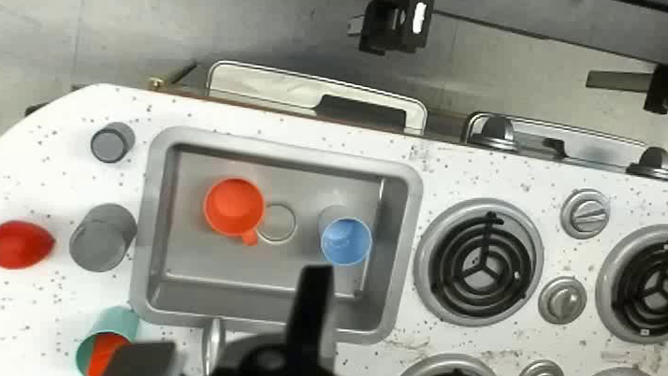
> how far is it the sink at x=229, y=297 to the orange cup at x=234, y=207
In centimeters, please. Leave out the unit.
9.6
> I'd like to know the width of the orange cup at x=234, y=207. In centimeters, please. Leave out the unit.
5.6
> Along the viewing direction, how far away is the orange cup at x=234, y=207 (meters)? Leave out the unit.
0.643
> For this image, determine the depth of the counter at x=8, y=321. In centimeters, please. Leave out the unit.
61.2
